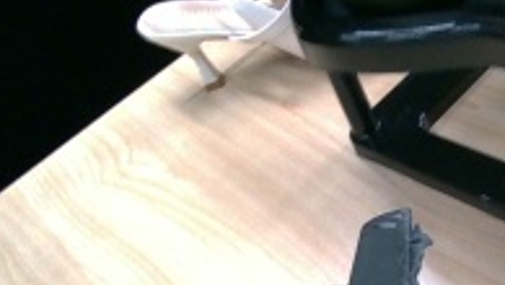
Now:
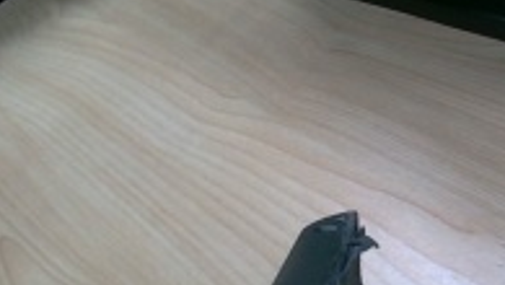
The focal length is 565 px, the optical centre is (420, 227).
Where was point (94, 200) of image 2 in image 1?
out of view
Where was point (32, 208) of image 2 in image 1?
out of view
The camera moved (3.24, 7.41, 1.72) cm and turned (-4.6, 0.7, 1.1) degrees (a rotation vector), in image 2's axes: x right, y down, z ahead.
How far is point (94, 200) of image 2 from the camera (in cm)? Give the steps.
Match in image 1: out of view, so can't triangulate
Depth ≈ 27.9 cm
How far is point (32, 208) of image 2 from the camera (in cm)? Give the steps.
Match in image 1: out of view, so can't triangulate
Depth ≈ 29.0 cm
